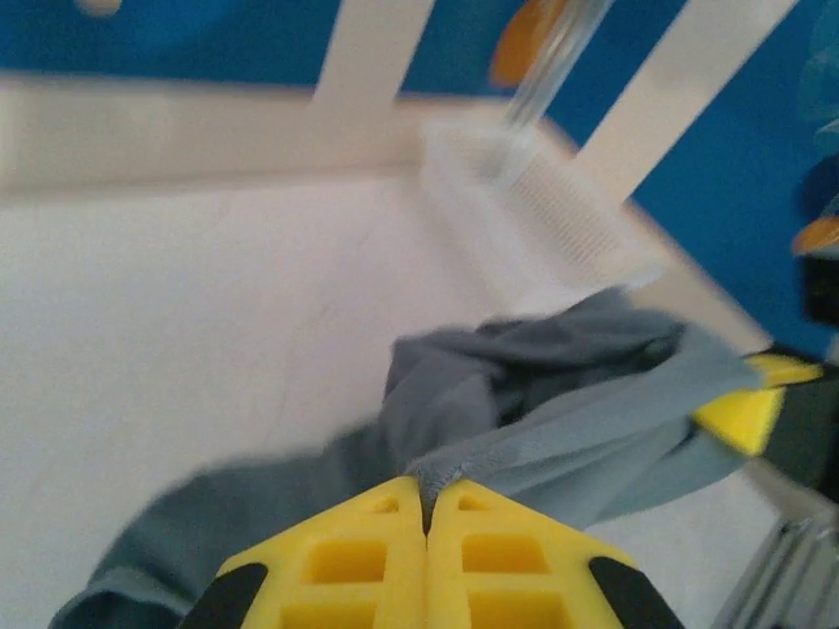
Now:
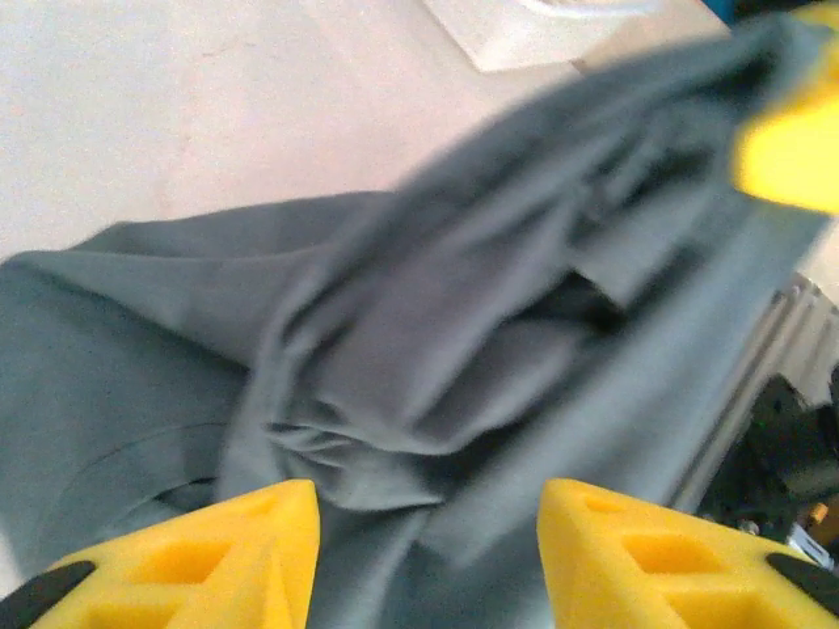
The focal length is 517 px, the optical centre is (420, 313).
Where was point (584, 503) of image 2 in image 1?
on the gripper
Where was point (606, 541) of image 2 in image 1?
on the gripper
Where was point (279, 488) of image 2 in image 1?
on the gripper
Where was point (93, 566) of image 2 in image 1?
on the gripper
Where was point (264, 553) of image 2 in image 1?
on the gripper
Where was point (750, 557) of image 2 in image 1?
on the gripper
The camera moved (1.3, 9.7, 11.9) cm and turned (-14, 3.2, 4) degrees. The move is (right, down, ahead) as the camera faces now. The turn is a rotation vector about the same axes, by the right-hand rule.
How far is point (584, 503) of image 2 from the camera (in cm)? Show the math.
Same point in image 1: it moves with the camera, so can't triangulate
Depth by eye ≈ 7.9 cm
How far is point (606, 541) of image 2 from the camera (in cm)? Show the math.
Same point in image 1: it moves with the camera, so can't triangulate
Depth by eye ≈ 6.8 cm
